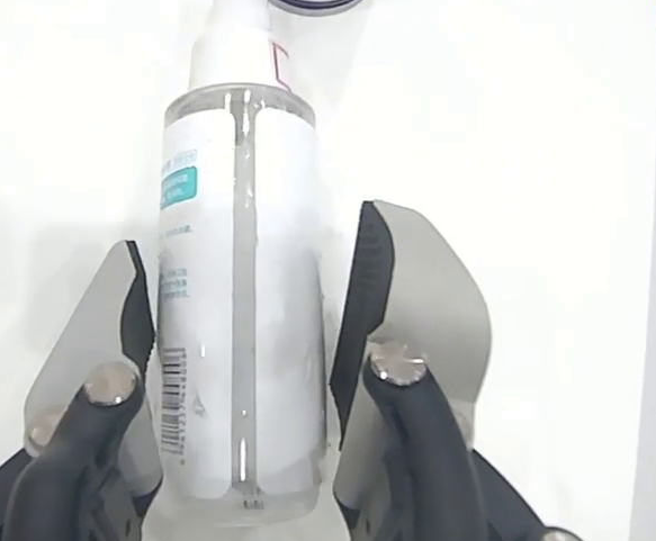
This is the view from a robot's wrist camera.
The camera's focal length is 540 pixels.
Query: Does the camera see the spray bottle at column 241, row 190 at a greater distance than pixel column 647, row 140?
Result: no
Query: Camera-to-pixel column 649, row 79 range?
Result: 6.8 inches
Query: What's the depth to pixel column 599, row 248?
Result: 6.4 inches
Query: Is it pixel column 268, row 387 or pixel column 107, row 29 that's farther from the camera?
Result: pixel column 107, row 29
Query: Can you measure the spray bottle at column 241, row 190 to pixel column 203, row 8?
Result: 3.6 inches
Query: What distance separates pixel column 203, row 8 from the camera?
Result: 6.3 inches
Query: If I'm looking through this camera, how far away is pixel column 571, row 46?
Result: 6.7 inches
Query: Based on this photo, what's the distance between pixel column 571, row 46 and pixel column 647, row 140?
Result: 1.4 inches
